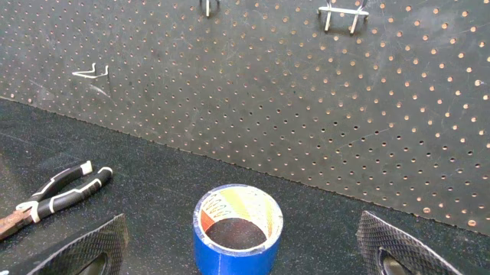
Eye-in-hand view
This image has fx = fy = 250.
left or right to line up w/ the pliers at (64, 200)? Left for the pliers at (64, 200).
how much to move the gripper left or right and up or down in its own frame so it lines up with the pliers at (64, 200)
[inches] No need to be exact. Go 8 inches left and 5 inches down.
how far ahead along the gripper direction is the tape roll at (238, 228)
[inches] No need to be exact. That'd be 5 inches.
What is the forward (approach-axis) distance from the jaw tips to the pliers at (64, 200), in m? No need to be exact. 0.14 metres from the fingertips.
